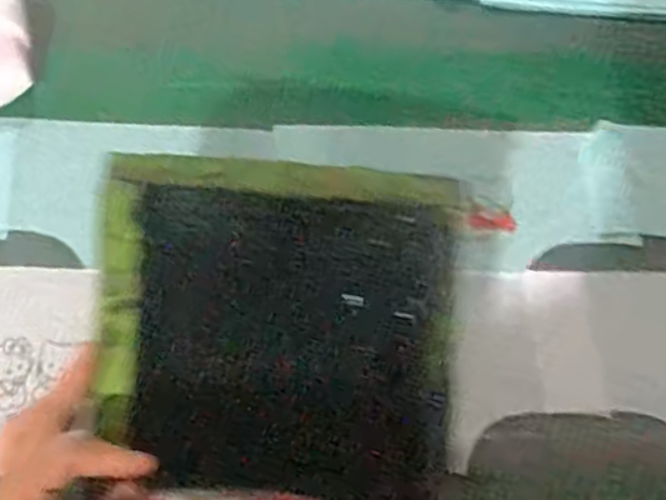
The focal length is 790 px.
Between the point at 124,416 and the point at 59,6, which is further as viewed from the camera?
the point at 59,6

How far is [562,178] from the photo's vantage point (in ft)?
2.27

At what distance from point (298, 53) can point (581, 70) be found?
258mm

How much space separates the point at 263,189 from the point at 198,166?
1.77 inches

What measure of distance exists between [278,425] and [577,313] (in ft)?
0.89

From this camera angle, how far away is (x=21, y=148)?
1.995ft

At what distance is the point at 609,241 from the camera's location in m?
0.68

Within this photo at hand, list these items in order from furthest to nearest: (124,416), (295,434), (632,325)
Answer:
(632,325), (295,434), (124,416)

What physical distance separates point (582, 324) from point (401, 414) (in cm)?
19.9

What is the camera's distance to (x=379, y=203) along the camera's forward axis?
0.52 meters

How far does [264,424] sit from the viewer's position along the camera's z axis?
19.62 inches

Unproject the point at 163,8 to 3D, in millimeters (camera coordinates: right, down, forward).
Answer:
(-152, -211, 689)

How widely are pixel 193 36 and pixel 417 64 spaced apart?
0.20 meters

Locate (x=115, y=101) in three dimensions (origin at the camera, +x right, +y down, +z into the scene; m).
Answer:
(-0.184, -0.124, 0.647)

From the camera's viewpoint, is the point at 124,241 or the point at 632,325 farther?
the point at 632,325

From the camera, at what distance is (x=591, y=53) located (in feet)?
2.54

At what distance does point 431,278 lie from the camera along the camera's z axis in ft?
1.74

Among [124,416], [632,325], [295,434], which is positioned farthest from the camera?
[632,325]

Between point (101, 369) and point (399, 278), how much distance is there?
0.20 m

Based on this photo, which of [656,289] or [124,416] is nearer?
[124,416]

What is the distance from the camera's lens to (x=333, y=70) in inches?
28.12

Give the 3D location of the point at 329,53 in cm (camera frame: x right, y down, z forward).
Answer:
(-0.8, -17.3, 71.9)

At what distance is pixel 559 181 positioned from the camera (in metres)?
0.69
